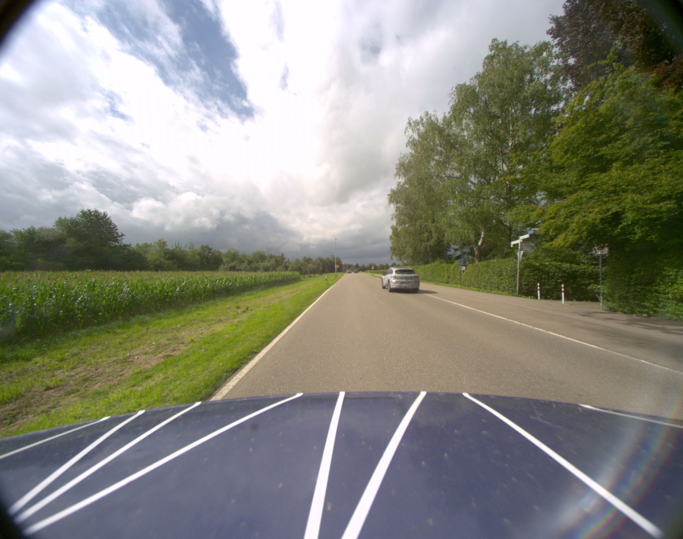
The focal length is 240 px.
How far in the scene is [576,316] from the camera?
870cm

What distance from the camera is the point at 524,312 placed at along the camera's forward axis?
30.6 ft

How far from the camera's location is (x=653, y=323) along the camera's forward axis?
776cm

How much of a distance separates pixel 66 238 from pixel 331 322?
195 ft

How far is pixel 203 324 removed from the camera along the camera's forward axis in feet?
29.5

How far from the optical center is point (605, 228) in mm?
8593

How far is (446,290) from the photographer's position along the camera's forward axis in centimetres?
1965

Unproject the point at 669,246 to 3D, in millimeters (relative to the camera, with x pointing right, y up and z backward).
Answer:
(9604, 766, -7042)

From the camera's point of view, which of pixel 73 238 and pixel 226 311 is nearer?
pixel 226 311

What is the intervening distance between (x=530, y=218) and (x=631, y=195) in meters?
3.17

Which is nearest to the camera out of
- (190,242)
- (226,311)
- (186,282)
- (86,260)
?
(226,311)

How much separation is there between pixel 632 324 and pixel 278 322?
11214mm

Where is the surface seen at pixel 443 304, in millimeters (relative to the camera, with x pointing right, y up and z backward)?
(4624, -1489, -11047)

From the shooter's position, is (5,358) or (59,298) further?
(59,298)

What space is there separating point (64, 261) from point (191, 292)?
49.8 m

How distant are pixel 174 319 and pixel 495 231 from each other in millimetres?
22780

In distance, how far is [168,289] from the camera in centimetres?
1162

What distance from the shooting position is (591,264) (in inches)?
607

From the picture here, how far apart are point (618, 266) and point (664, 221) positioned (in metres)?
3.20

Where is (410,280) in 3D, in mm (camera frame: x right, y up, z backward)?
(3705, -449, -13109)

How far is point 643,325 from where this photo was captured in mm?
7424

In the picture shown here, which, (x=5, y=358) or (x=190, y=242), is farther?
(x=190, y=242)

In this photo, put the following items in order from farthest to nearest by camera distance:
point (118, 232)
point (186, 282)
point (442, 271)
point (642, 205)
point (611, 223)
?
point (118, 232) → point (442, 271) → point (186, 282) → point (611, 223) → point (642, 205)
